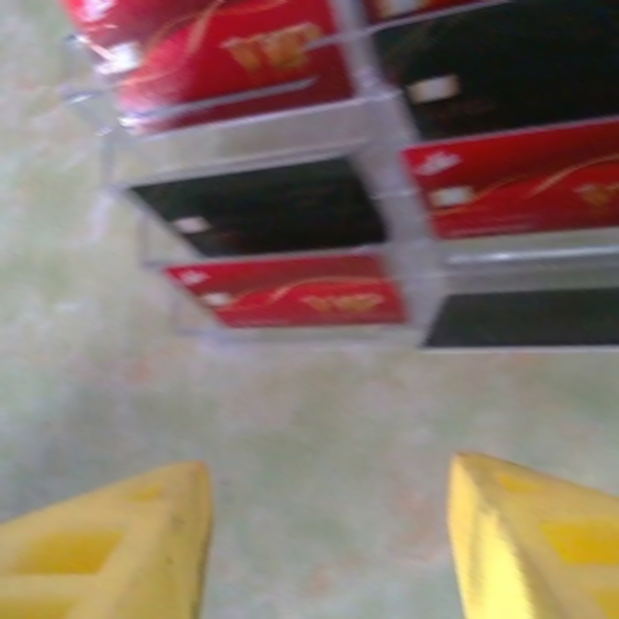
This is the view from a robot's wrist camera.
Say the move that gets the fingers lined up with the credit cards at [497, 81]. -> 0.048 m to the right; 0.046 m up
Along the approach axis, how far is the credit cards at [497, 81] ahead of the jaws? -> about 0.100 m
